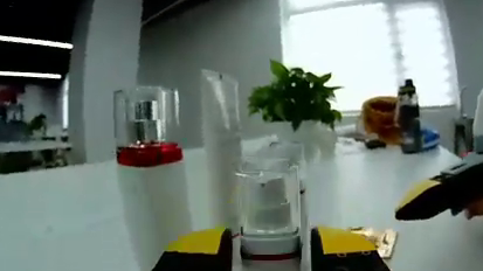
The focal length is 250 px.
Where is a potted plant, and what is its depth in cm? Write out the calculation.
Location: (297, 97)
Edge pixels: (270, 84), (333, 124)
Size in the image = √((333 - 270)² + (124 - 84)²) = 75 px
Real size ≈ 29.9 cm
Depth = focal length · real size / size in the image = 250 · 29.9 / 75 = 99.7 cm
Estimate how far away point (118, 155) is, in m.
0.136
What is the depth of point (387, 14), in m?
2.057
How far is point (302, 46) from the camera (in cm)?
247.4
